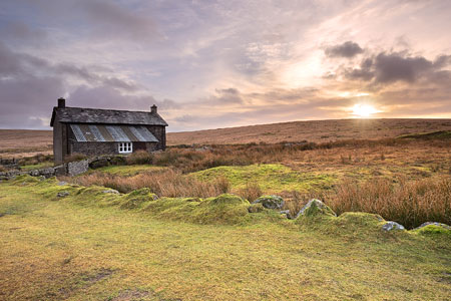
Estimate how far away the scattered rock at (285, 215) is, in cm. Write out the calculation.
Edge pixels: (280, 211), (292, 218)
Actual span ~ 26.4 cm
Span in pixels = sqrt((292 - 280)**2 + (218 - 211)**2) = 14 px
Focal length ~ 270 px
Depth = focal length * actual span / span in pixels = 270 * 26.4 / 14 = 509.1 cm
